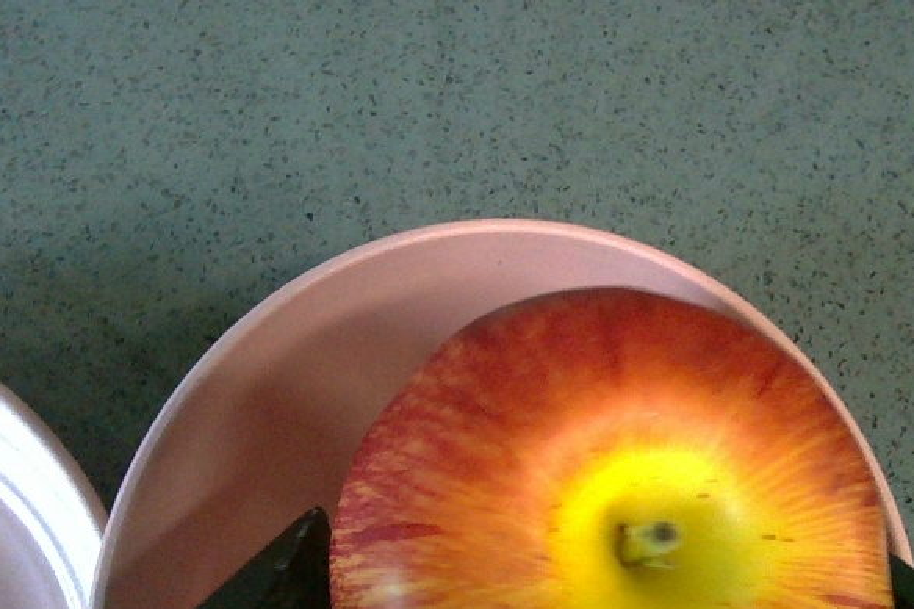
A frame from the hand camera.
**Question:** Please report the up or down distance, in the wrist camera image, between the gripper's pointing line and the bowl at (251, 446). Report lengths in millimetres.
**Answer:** 3 mm up

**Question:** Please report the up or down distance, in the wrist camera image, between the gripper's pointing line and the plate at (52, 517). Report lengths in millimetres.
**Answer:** 15 mm down

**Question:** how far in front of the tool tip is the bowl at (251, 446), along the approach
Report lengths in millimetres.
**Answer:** around 15 mm

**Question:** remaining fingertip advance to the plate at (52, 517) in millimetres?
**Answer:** around 16 mm

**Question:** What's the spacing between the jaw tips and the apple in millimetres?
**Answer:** around 30 mm

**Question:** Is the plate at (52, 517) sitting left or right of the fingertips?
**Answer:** left

